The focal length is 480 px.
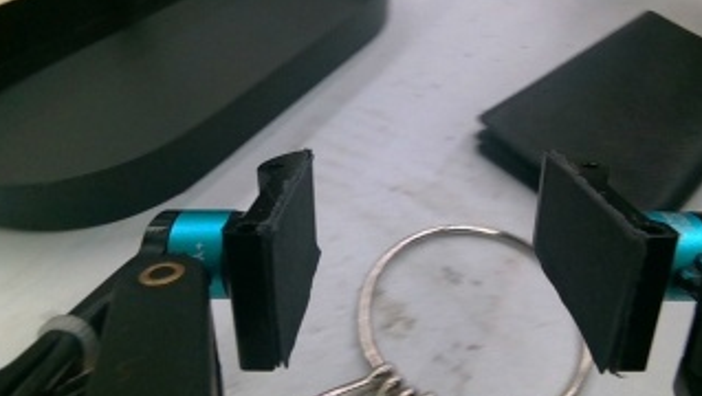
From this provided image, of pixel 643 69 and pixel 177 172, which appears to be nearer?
pixel 177 172

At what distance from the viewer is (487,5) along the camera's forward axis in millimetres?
344

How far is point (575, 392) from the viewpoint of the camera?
0.534 feet

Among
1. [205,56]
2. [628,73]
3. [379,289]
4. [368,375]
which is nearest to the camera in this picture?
[368,375]

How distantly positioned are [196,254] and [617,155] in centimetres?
21.0

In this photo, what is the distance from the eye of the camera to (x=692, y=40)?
0.944 feet

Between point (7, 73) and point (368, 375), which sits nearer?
point (368, 375)

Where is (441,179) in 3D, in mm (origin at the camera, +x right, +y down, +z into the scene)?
(44, -9, 230)

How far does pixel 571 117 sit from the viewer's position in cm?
23.6

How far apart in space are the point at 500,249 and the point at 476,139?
70 mm

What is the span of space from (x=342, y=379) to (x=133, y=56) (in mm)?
231

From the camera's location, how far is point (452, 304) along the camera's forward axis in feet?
0.614

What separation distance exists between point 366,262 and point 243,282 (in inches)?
4.99

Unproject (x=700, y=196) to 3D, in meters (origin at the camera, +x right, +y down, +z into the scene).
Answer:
(0.174, 0.000, 0.224)

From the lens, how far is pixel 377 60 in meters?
0.293

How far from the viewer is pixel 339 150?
242mm

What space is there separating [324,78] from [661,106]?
0.187 meters

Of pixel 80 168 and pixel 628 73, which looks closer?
pixel 80 168

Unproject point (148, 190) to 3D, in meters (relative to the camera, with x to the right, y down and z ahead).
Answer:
(-0.086, -0.003, 0.210)

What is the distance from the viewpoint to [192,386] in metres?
0.052

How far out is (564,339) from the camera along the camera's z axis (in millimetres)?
177

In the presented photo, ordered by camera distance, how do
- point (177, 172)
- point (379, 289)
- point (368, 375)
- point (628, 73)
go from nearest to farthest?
1. point (368, 375)
2. point (379, 289)
3. point (177, 172)
4. point (628, 73)

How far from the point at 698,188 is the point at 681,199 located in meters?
0.031
